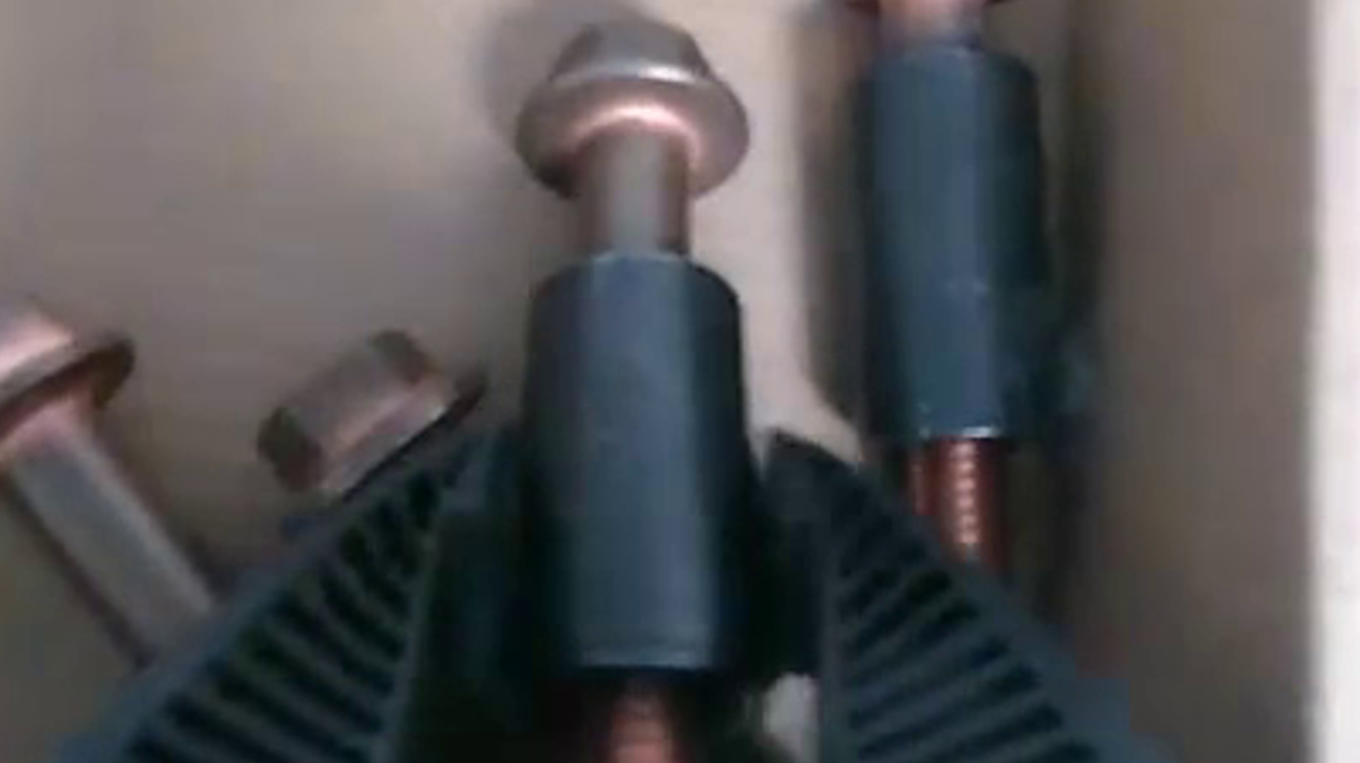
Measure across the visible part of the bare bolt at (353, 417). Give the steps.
Actual span ≈ 1.6 cm
Edges: (277, 469), (435, 364)
Apparent span = sqrt((435 - 277)^2 + (469 - 364)^2) = 190 px
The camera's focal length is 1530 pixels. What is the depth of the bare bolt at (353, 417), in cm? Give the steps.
Depth = focal length * actual span / apparent span = 1530 * 1.6 / 190 = 12.9 cm
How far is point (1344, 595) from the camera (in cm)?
9.7
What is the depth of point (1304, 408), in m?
0.101
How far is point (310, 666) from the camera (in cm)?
9.6
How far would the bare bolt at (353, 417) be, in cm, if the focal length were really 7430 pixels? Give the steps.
Depth = focal length * actual span / apparent span = 7430 * 1.6 / 190 = 62.6 cm
